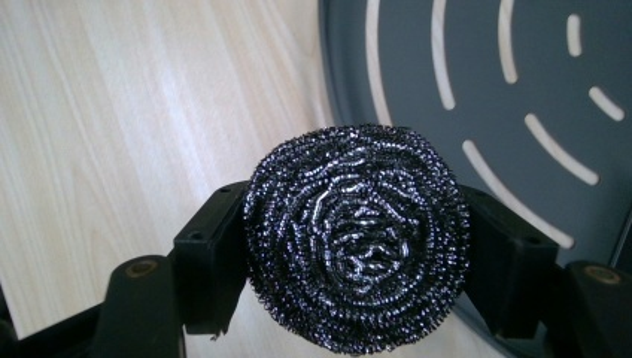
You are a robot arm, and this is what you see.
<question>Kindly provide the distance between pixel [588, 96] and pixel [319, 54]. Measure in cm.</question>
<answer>about 16.2 cm</answer>
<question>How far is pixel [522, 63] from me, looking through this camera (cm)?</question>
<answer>about 19.3 cm</answer>
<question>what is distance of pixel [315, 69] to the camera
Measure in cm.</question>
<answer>about 20.1 cm</answer>
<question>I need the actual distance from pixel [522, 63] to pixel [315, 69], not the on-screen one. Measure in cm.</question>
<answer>about 12.5 cm</answer>
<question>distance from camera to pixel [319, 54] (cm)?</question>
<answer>about 20.1 cm</answer>
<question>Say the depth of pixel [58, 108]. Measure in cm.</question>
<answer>about 20.8 cm</answer>
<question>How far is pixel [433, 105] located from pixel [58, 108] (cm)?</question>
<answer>about 23.8 cm</answer>
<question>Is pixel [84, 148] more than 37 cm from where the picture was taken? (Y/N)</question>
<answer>N</answer>
